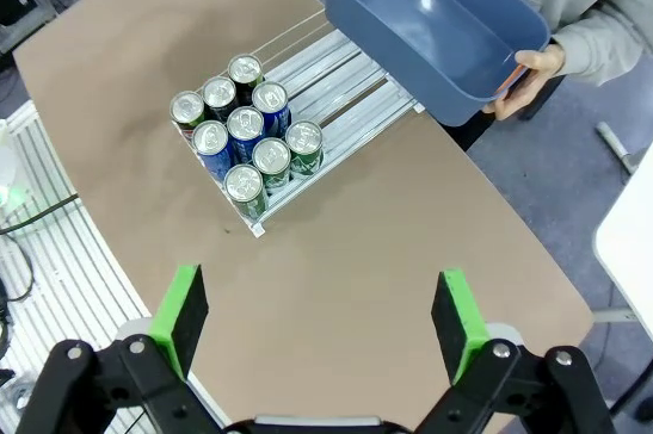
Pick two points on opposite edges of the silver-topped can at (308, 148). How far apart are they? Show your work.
True span ≈ 4.4 cm
Endpoints: (289, 148), (321, 148)
Apparent span = 321 − 289 = 32 px
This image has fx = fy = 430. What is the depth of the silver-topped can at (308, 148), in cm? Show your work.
Depth = focal length × true span ÷ apparent span = 430 × 4.4 ÷ 32 = 59.1 cm
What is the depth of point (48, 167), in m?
0.840
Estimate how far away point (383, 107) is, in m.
0.754
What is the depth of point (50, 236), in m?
0.795
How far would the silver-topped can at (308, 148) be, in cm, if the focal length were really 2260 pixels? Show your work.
Depth = focal length × true span ÷ apparent span = 2260 × 4.4 ÷ 32 = 310.8 cm
